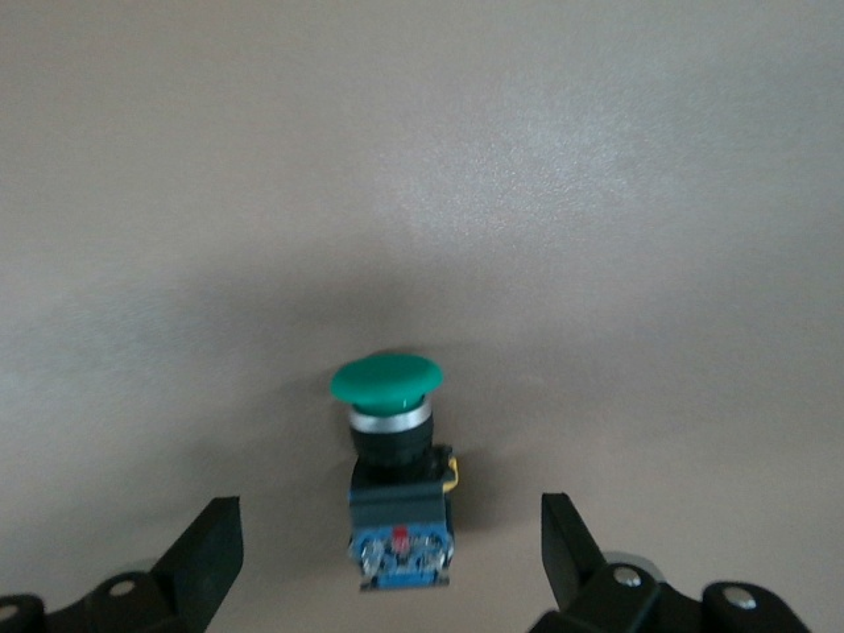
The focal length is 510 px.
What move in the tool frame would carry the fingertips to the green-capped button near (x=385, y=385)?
0.1 in left / 1.4 in up / 0.7 in forward
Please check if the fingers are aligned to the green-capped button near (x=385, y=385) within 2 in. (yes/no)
yes
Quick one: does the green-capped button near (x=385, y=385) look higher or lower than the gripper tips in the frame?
higher
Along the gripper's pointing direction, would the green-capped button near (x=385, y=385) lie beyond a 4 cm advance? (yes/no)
no
